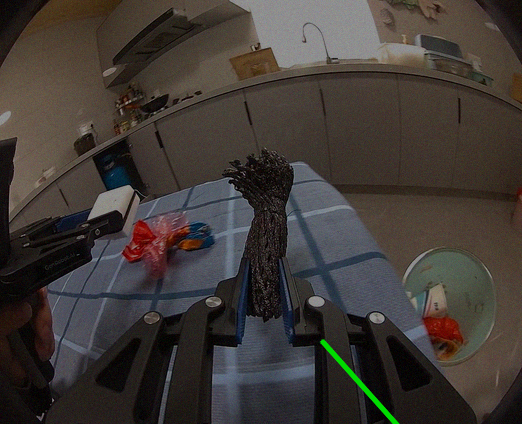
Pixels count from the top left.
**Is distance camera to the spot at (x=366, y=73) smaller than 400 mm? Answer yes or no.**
No.

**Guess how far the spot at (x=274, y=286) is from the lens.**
Around 110 mm.

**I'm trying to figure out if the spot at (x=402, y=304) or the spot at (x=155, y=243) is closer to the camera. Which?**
The spot at (x=402, y=304).

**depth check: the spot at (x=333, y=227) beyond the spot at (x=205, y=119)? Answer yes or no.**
No.

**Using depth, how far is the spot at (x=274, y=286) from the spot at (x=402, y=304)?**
Around 133 mm.

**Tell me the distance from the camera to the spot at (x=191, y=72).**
Around 1480 mm.

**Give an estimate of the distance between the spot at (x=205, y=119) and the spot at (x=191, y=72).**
Around 857 mm.

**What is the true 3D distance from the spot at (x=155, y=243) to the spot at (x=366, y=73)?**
Around 1086 mm.

